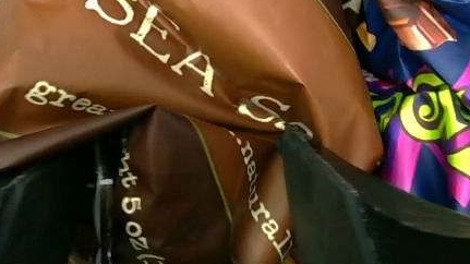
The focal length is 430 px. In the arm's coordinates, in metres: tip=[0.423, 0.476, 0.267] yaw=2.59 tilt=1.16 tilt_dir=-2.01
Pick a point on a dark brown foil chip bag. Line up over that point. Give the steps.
Dark brown foil chip bag: pixel (178, 26)
Going straight down, the gripper lands at: (185, 138)
Offset right in the image ≈ 0.007 m
Offset up in the image ≈ 0.028 m
Image right, in the arm's axes = (cos(yaw), sin(yaw)) = (cos(2.59), sin(2.59)) = (-0.852, 0.524)
Image up, in the arm's axes = (-sin(yaw), cos(yaw)) = (-0.524, -0.852)
Move = offset right * image right + offset up * image up = 0.007 * (-0.852, 0.524) + 0.028 * (-0.524, -0.852) = (-0.021, -0.020) m
New position = tip + move = (0.423, 0.476) + (-0.021, -0.020) = (0.402, 0.456) m
Distance to move = sqrt((-0.021)^2 + (-0.020)^2) = 0.029 m
Lined up before moving (within 0.02 m)? 0.029 >= 0.02, so no
